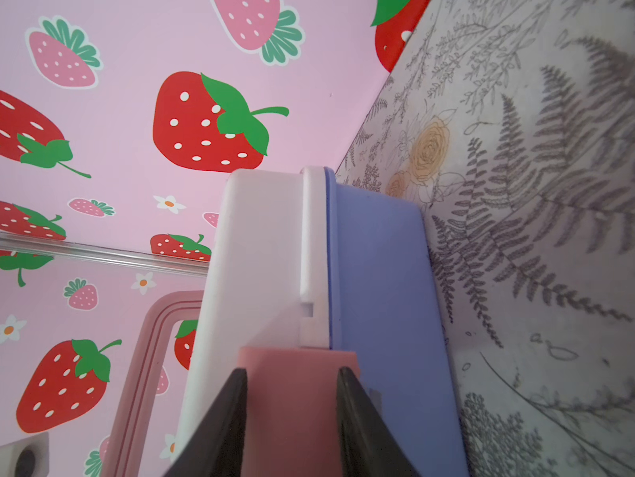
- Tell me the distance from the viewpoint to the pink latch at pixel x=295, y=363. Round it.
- Looks like 10 centimetres.
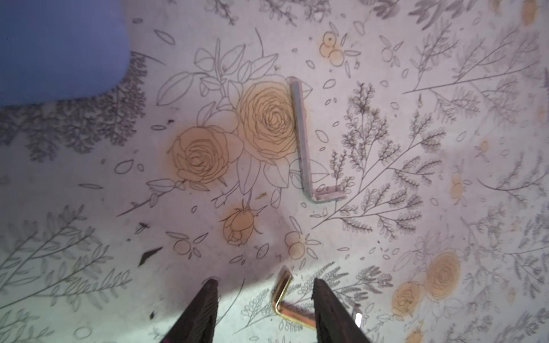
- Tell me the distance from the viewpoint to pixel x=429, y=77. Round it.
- Looks like 13 centimetres.
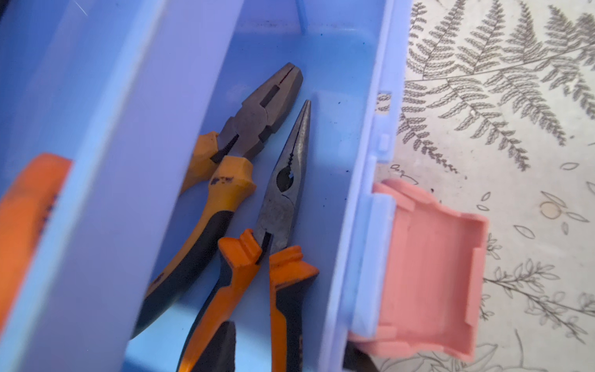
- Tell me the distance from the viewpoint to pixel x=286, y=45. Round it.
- Looks like 16 centimetres.
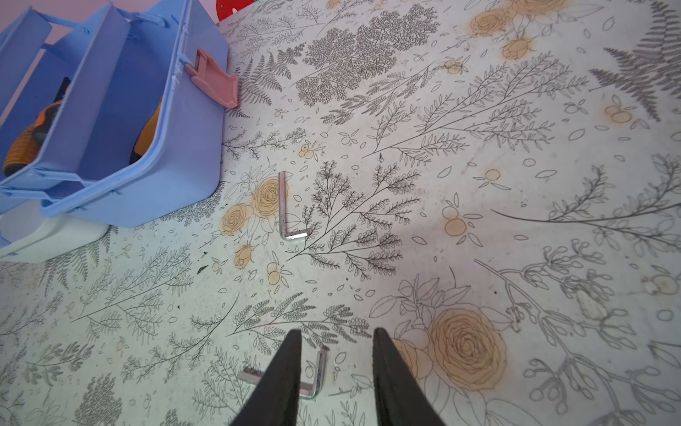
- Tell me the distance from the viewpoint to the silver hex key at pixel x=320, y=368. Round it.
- Looks like 16 centimetres.
